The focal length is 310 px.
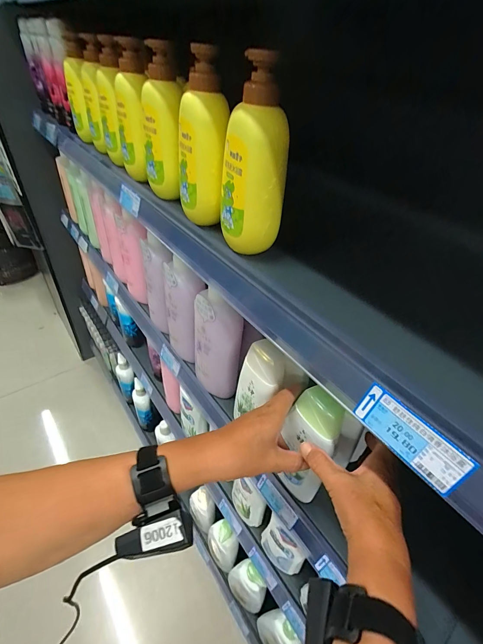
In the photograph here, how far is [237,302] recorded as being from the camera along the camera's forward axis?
1.187ft

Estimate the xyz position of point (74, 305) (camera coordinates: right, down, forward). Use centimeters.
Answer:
(-89.0, -8.6, 165.1)

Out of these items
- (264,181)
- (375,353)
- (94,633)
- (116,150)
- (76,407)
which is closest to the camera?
(375,353)

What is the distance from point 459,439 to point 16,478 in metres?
0.385

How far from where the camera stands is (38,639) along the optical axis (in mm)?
866

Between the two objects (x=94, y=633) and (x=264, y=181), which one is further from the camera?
(x=94, y=633)

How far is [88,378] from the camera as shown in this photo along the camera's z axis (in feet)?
5.587

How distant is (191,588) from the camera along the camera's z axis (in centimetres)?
94.8

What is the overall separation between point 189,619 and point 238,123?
4.088 feet

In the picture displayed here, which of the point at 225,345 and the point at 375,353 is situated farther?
the point at 225,345

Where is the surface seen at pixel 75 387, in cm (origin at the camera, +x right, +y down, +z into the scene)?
(-91.1, 35.7, 170.3)

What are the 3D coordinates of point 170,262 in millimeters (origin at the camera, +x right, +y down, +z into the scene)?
(-135, -113, 586)

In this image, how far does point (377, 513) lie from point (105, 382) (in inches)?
66.37

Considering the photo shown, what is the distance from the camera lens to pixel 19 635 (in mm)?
859

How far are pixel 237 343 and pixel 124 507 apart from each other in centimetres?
28.9

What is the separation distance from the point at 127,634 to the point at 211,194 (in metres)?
1.217

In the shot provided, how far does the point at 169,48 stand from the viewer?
0.430 m

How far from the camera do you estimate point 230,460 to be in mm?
327

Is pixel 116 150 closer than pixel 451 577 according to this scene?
No

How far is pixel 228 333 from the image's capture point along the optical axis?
513mm

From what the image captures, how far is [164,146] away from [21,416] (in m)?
1.800

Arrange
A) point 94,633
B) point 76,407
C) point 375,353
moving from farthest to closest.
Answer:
point 76,407 > point 94,633 > point 375,353

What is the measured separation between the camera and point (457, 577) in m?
0.432
